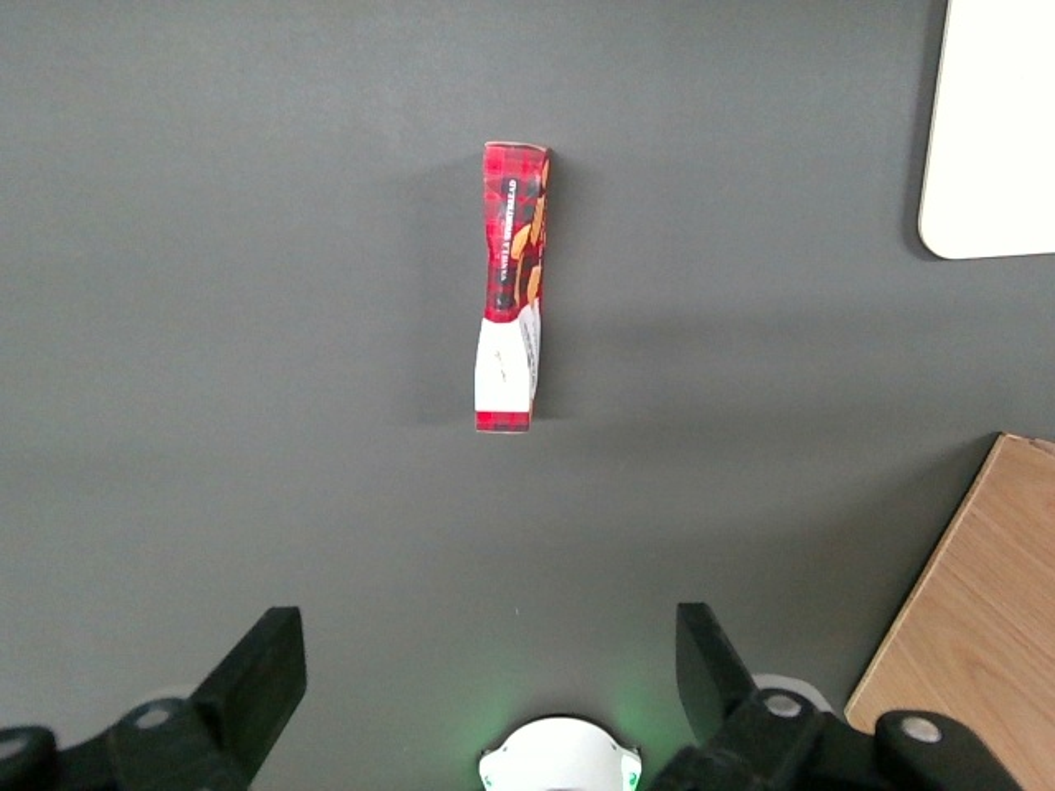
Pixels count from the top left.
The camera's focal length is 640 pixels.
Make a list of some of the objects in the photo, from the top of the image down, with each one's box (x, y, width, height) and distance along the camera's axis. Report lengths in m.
- red snack packet: [475, 143, 74, 290]; 0.423 m
- brown wooden board: [846, 435, 209, 354]; 0.538 m

